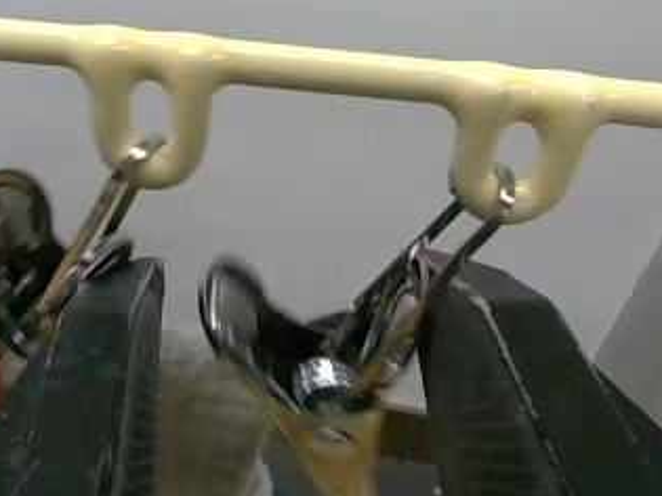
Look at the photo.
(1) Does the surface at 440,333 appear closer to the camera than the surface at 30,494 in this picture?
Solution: No.
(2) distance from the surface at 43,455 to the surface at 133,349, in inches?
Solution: Roughly 0.6 inches.
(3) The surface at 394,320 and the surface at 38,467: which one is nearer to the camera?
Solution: I'd say the surface at 38,467.
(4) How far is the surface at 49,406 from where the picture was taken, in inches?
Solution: Approximately 2.7 inches.
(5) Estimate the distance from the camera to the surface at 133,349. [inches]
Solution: 3.1 inches, roughly.
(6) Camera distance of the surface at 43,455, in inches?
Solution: Looks like 2.5 inches.
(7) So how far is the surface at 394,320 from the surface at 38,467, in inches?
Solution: Looks like 1.7 inches.
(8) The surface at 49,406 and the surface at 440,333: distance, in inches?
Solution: They're about 1.7 inches apart.
